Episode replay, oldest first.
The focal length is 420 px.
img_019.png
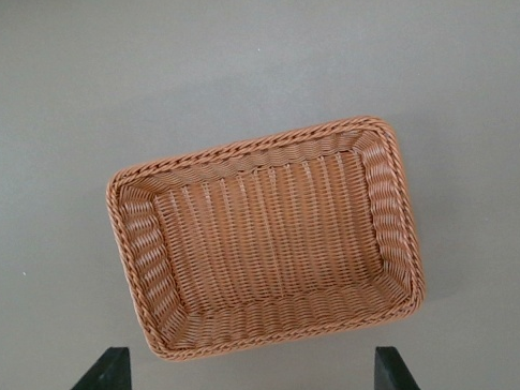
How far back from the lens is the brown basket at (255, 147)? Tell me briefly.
The brown basket at (255, 147) sits about 18.6 inches away.
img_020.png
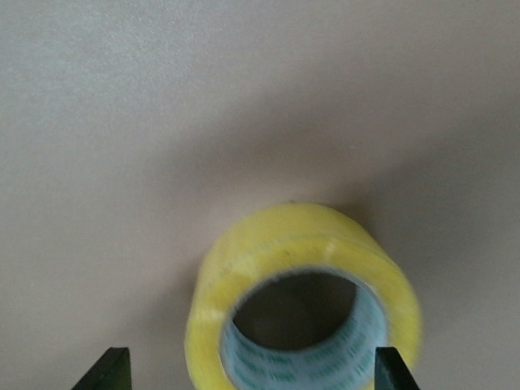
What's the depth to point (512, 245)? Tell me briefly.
About 9.5 inches.
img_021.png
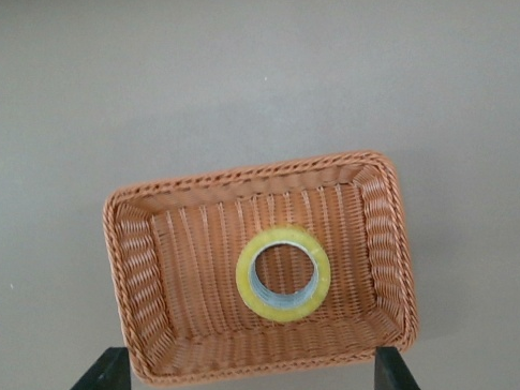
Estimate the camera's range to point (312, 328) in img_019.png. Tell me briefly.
Its depth is about 19.2 inches.
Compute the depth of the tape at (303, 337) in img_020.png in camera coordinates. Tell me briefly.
9.6 inches from the camera.
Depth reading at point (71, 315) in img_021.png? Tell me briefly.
Looks like 22.2 inches.
